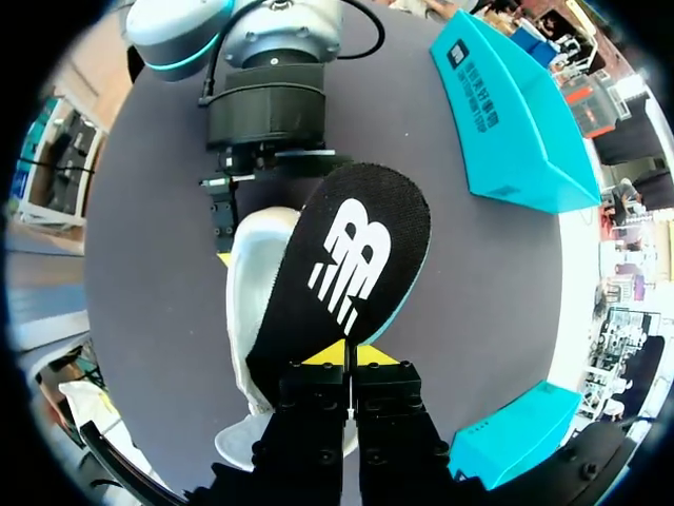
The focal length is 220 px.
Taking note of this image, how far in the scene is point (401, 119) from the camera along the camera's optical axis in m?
0.269

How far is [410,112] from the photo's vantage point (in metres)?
0.273

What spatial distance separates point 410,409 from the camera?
65 millimetres

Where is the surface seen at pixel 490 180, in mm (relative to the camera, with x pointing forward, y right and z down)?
(245, 188, -107)

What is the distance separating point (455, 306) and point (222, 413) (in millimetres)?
352

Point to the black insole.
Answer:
[353,258]

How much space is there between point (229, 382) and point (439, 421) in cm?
31.9

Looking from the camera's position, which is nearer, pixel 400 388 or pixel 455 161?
pixel 400 388

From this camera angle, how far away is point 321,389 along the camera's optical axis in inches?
2.82

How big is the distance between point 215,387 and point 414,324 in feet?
0.883

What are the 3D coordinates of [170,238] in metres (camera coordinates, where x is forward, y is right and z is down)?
(0.203, -0.221, -0.025)

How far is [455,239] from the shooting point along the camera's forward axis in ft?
0.913

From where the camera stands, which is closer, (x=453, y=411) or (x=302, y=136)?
(x=302, y=136)

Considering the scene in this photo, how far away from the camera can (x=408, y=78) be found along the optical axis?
0.277 meters

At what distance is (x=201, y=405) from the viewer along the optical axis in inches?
7.87

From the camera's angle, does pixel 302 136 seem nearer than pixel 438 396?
Yes

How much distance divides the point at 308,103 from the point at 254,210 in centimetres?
17.0

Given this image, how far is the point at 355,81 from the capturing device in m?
0.257
